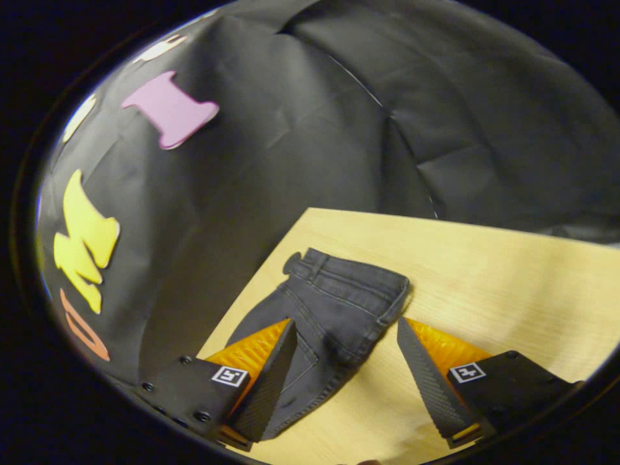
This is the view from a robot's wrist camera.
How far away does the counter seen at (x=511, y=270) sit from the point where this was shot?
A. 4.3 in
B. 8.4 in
A
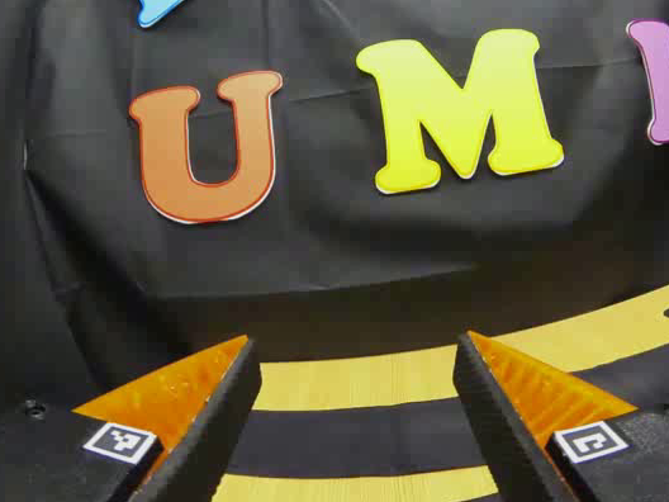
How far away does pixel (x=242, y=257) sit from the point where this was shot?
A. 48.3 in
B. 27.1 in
B
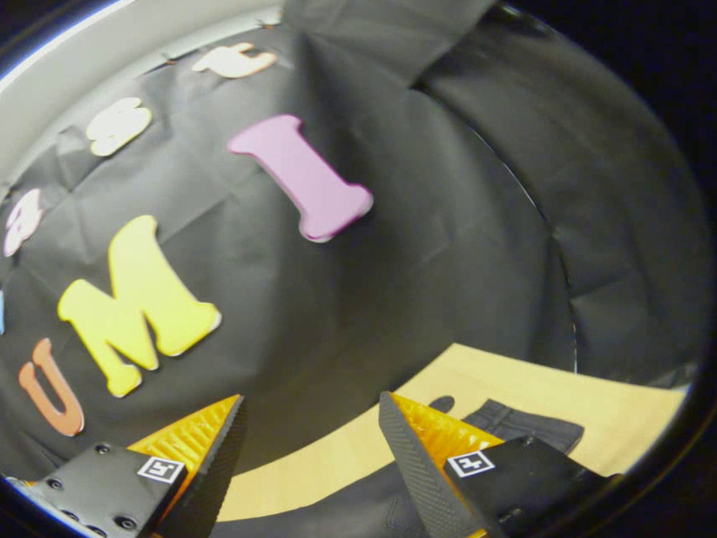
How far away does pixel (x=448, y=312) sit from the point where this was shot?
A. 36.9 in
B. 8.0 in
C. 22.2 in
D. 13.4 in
C
